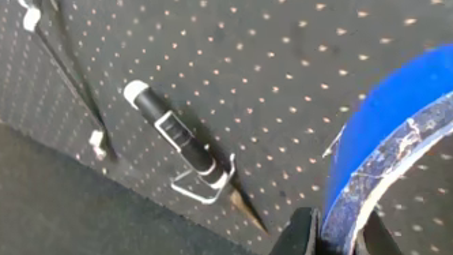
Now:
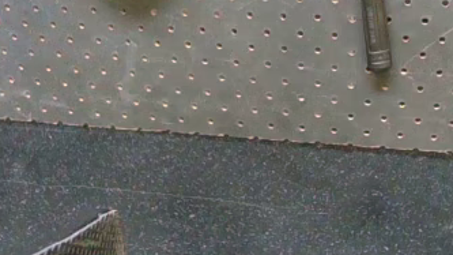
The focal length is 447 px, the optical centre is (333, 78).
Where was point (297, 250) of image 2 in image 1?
out of view
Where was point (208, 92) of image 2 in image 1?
out of view
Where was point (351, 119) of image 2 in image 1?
out of view
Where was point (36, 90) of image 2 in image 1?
out of view
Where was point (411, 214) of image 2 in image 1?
out of view
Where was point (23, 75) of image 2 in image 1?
hidden
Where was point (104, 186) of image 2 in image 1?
out of view
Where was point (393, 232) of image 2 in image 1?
out of view
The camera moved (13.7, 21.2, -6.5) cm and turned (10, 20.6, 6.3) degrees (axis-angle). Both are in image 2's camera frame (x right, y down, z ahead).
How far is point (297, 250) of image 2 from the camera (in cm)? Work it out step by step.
Match in image 1: out of view, so can't triangulate
Depth by eye ≈ 27.3 cm
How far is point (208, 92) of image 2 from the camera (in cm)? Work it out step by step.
Match in image 1: out of view, so can't triangulate
Depth by eye ≈ 35.8 cm
